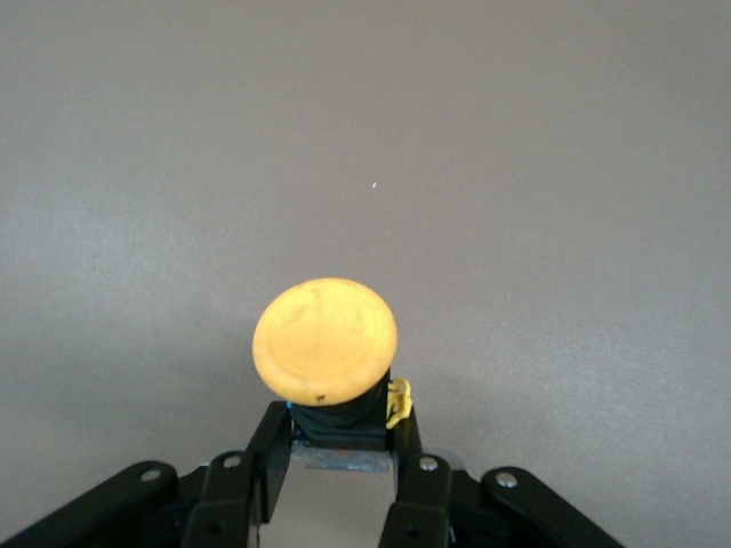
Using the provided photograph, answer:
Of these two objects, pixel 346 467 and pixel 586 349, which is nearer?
pixel 346 467

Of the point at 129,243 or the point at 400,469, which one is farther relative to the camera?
the point at 129,243

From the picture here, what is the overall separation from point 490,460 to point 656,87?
0.240 meters

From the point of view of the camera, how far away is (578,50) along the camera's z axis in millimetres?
272

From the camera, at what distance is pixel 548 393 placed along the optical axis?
0.746 ft

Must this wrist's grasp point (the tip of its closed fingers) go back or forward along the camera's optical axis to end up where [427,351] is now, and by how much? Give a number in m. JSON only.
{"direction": "forward", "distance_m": 0.069}

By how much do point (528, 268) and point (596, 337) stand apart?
50 millimetres

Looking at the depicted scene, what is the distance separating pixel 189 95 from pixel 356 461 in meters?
0.238

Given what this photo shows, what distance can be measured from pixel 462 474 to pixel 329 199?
171mm

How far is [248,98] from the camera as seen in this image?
269 millimetres

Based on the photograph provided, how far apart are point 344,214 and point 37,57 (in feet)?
0.732

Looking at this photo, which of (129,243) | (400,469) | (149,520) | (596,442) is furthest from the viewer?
(129,243)

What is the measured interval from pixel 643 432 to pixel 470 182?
0.159 meters

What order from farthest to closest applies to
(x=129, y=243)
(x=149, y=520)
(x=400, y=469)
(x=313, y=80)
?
1. (x=313, y=80)
2. (x=129, y=243)
3. (x=400, y=469)
4. (x=149, y=520)

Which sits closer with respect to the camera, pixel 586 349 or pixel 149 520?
pixel 149 520

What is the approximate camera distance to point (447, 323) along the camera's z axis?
236 mm

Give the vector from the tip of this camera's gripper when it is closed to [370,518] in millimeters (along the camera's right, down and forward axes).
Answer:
(11, 55, 50)

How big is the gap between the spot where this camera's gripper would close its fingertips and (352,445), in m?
0.026

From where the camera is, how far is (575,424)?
22.4 cm

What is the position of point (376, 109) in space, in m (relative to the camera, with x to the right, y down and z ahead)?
(0.004, -0.102, 0.266)

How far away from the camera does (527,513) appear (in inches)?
3.79

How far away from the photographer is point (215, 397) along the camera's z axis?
9.05 inches

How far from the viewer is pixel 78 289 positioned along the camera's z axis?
0.244m

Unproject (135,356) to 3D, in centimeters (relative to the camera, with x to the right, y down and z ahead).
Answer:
(-12.5, 4.2, 23.5)

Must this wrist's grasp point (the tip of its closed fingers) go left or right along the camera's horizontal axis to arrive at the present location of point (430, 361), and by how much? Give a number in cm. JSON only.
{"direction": "right", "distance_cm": 4.2}

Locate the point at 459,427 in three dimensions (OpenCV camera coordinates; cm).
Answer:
(4.6, 7.5, 22.4)

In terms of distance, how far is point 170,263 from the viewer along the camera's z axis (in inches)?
9.70
